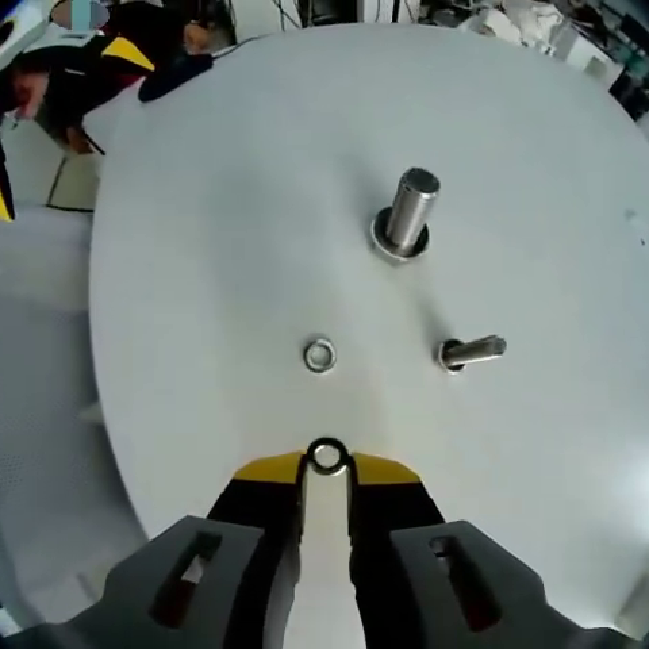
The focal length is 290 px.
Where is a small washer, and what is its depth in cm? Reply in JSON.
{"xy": [319, 354], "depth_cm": 16.1}
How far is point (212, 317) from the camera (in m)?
0.171
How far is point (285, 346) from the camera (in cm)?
16.4
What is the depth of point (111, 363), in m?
0.173
